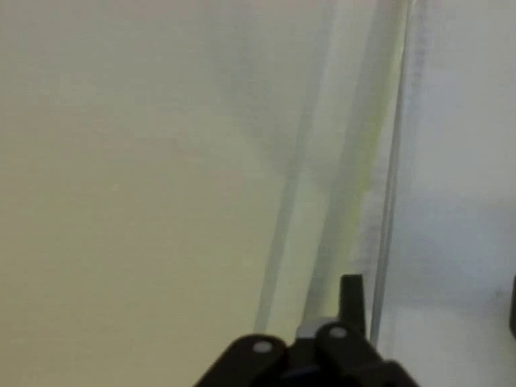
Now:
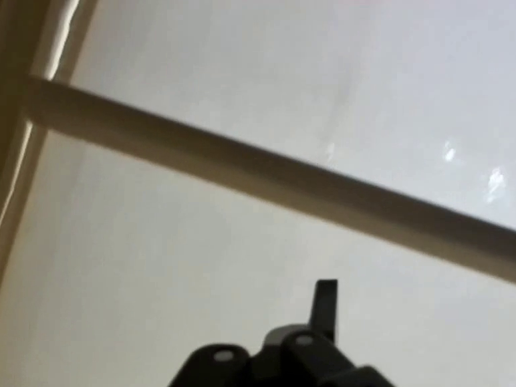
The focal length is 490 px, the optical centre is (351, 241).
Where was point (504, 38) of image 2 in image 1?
out of view
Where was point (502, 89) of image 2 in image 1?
out of view
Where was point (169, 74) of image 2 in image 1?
out of view
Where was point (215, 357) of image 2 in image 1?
on the gripper
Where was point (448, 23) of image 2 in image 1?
out of view
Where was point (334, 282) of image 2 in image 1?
on the gripper
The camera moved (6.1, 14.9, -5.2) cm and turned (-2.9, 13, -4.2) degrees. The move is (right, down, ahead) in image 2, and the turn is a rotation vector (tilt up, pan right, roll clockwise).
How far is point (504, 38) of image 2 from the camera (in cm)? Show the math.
Match in image 1: out of view, so can't triangulate
Depth ≈ 18.7 cm
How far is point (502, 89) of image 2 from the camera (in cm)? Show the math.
Match in image 1: out of view, so can't triangulate
Depth ≈ 18.9 cm
